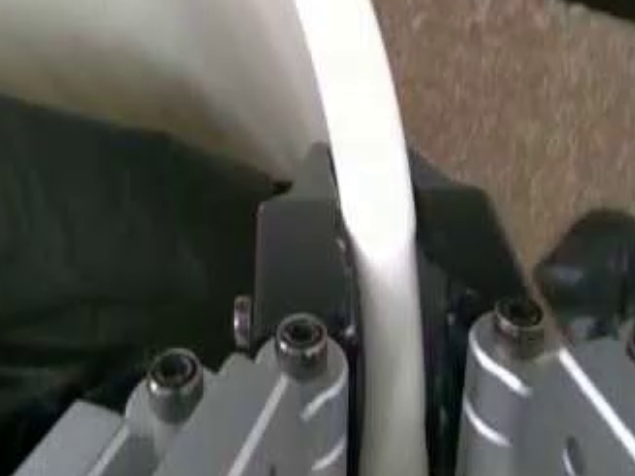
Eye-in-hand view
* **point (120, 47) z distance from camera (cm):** 19.5
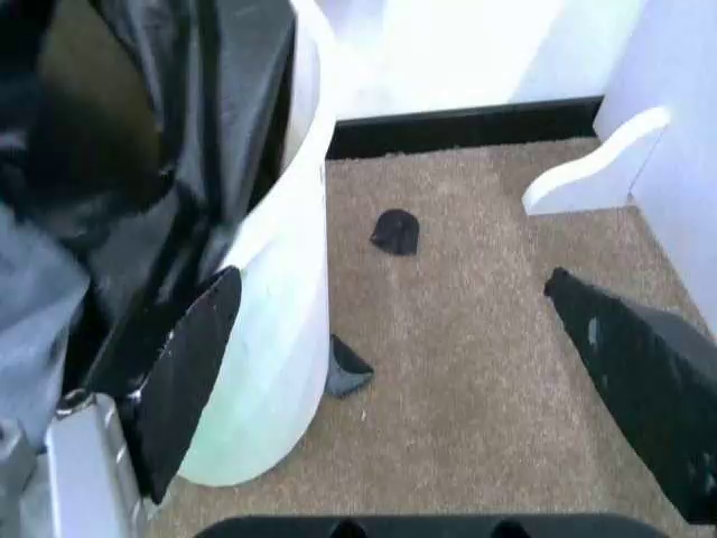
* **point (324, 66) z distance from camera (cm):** 20.5
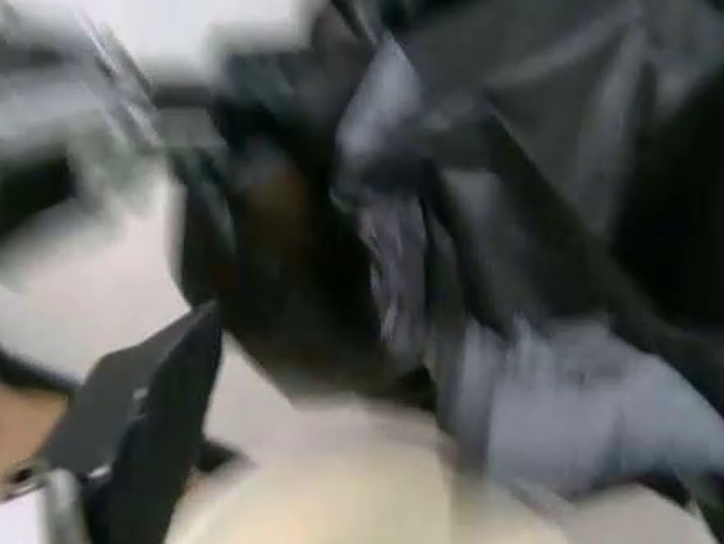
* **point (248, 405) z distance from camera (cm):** 63.0
